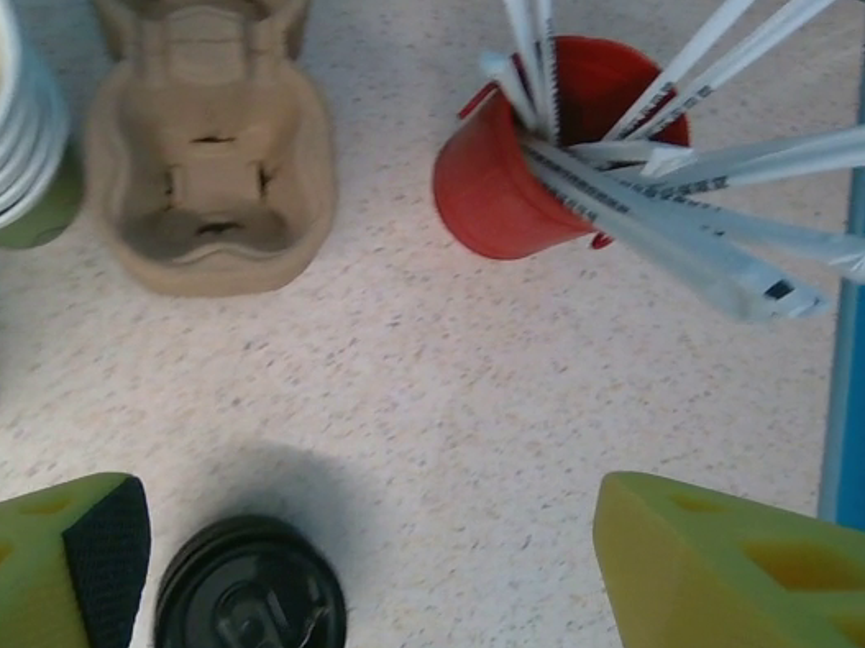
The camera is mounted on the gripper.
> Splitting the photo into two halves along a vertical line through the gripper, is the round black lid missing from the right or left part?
Right.
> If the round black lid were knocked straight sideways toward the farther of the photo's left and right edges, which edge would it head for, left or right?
Right.
